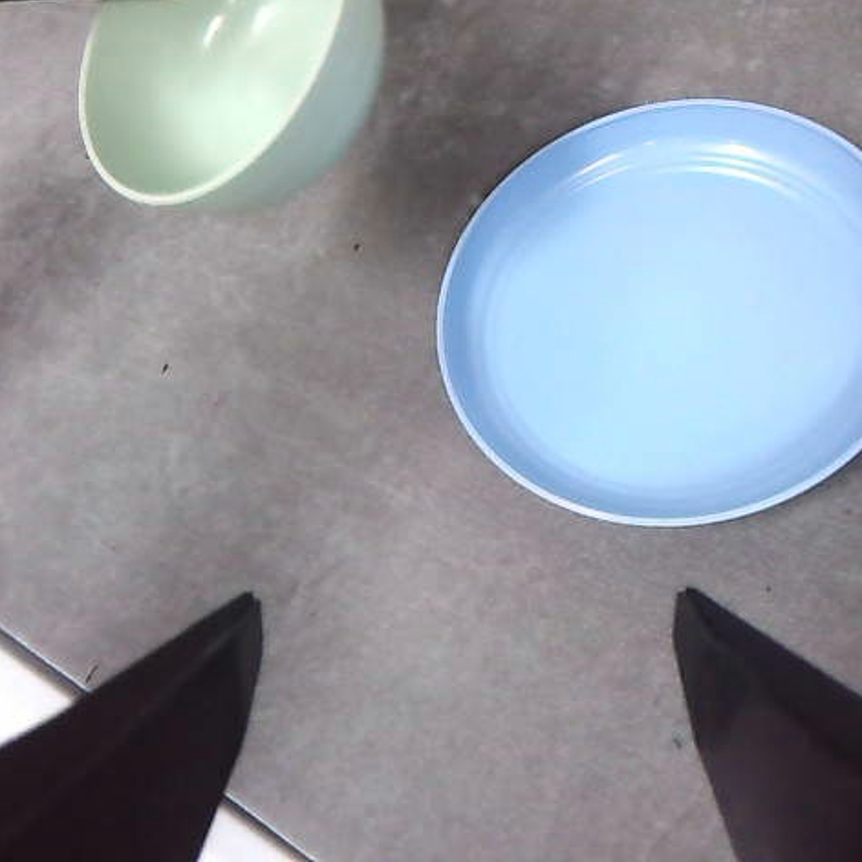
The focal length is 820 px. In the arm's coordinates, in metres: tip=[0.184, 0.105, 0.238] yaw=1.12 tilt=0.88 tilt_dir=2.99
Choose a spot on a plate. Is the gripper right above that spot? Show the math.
Plate: pixel (685, 313)
Where the gripper would land: (660, 748)
Offset right in the image ≈ 0.030 m
Offset up in the image ≈ 0.176 m
Image right, in the arm's axes = (cos(yaw), sin(yaw)) = (cos(1.12), sin(1.12)) = (0.436, 0.900)
Image up, in the arm's axes = (-sin(yaw), cos(yaw)) = (-0.900, 0.436)
Move = offset right × image right + offset up × image up = 0.030 × (0.436, 0.900) + 0.176 × (-0.900, 0.436) = (-0.145, 0.104) m
Goal = tip + move = (0.184, 0.105) + (-0.145, 0.104) = (0.039, 0.209) m
Distance to move = √((-0.145)² + 0.104²) = 0.178 m
Lined up (within 0.02 m)? 0.178 ≥ 0.02, so no
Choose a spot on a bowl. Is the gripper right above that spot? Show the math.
Bowl: pixel (224, 94)
Where the gripper would land: (660, 748)
Offset right in the image ≈ -0.146 m
Offset up in the image ≈ 0.258 m
Image right, in the arm's axes = (cos(yaw), sin(yaw)) = (cos(1.12), sin(1.12)) = (0.436, 0.900)
Image up, in the arm's axes = (-sin(yaw), cos(yaw)) = (-0.900, 0.436)
Move = offset right × image right + offset up × image up = -0.146 × (0.436, 0.900) + 0.258 × (-0.900, 0.436) = (-0.296, -0.019) m
Goal = tip + move = (0.184, 0.105) + (-0.296, -0.019) = (-0.112, 0.086) m
Distance to move = √((-0.296)² + (-0.019)²) = 0.297 m
Lined up (within 0.02 m)? 0.297 ≥ 0.02, so no
